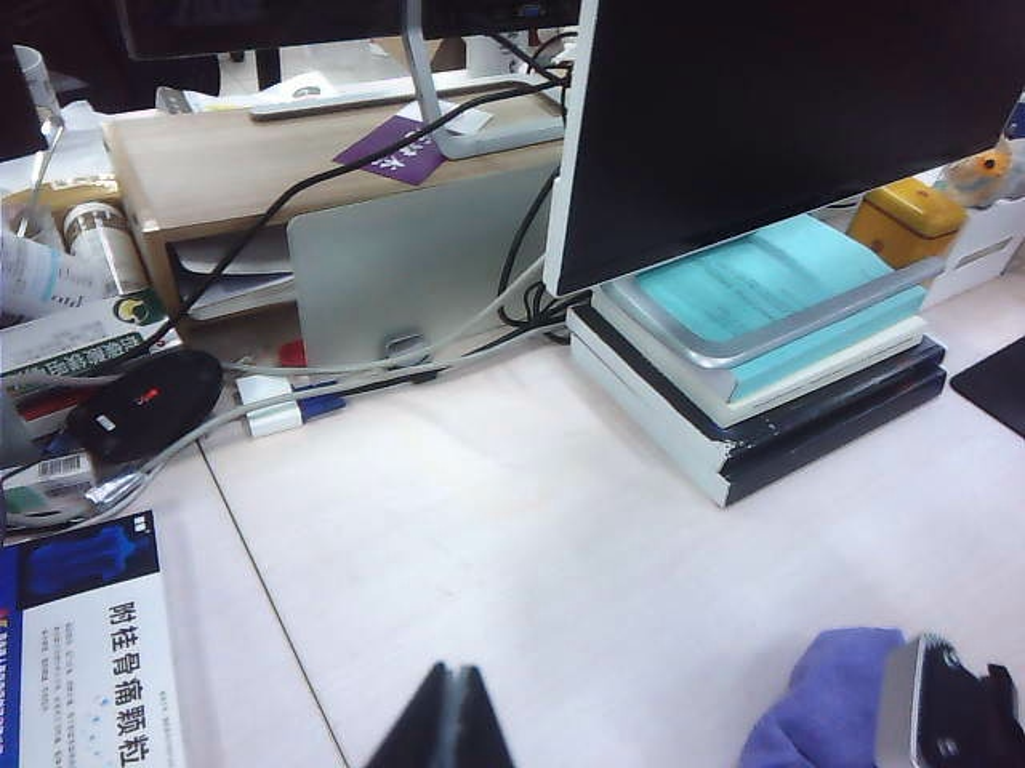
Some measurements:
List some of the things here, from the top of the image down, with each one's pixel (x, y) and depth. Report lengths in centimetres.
- computer monitor: [692, 127], 43.0 cm
- purple paper card: [417, 162], 66.2 cm
- wooden monitor stand: [192, 176], 60.2 cm
- yellow box: [905, 221], 70.1 cm
- silver laptop: [369, 276], 58.6 cm
- teal book: [735, 288], 62.5 cm
- black computer mouse: [164, 397], 54.5 cm
- thick black book: [731, 463], 55.7 cm

